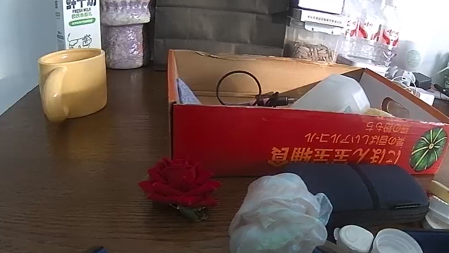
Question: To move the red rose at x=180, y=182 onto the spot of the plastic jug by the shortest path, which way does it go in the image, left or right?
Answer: Right.

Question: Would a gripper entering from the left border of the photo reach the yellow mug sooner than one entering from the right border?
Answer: Yes.

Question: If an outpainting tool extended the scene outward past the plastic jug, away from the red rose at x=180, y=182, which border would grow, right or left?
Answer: Right.

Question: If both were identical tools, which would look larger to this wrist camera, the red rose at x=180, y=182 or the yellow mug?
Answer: The red rose.

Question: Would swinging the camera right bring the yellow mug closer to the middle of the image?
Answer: No.

